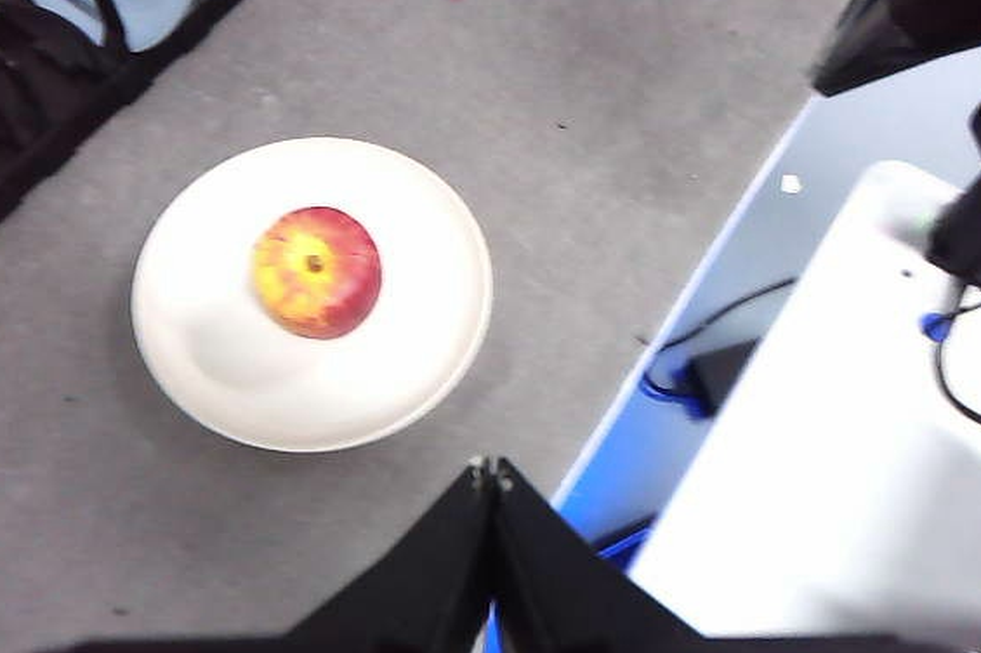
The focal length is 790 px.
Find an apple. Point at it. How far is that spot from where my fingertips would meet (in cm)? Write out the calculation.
Where the fingertips would meet: pixel (489, 485), depth ≈ 13.3 cm
Apple: pixel (316, 263), depth ≈ 44.3 cm
Forward = object depth - fingertip depth = 44.3 - 13.3 = 31.0 cm
Right of the fingertips ≈ -9.7 cm
Down from the fingertips ≈ -6.2 cm
Total distance = √(forward² + right² + down²) = √(31.0² + (-9.7)² + (-6.2)²) = 33.1 cm
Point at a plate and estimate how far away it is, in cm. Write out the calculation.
Pixel: (259, 384)
Opposite edges: (132, 294), (492, 294)
Size in the image = 492 - 132 = 360 px
Physical size ≈ 20.4 cm
Distance = focal length × physical size / size in the image = 790 × 20.4 / 360 = 44.8 cm
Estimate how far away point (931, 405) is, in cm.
45.2
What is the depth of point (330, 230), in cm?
45.2
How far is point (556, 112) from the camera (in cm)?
53.8
